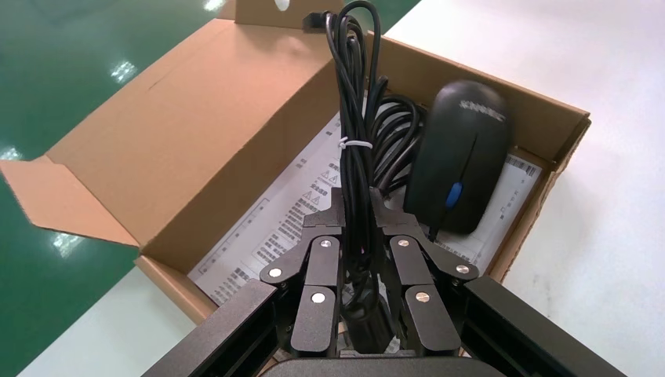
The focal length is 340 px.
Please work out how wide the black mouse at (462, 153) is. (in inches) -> 2
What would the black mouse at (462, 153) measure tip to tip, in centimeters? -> 10
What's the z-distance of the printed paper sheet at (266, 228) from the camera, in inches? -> 11
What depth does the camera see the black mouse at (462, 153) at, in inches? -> 8
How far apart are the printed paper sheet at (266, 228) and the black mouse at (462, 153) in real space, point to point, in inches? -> 6
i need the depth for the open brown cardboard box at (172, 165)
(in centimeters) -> 26
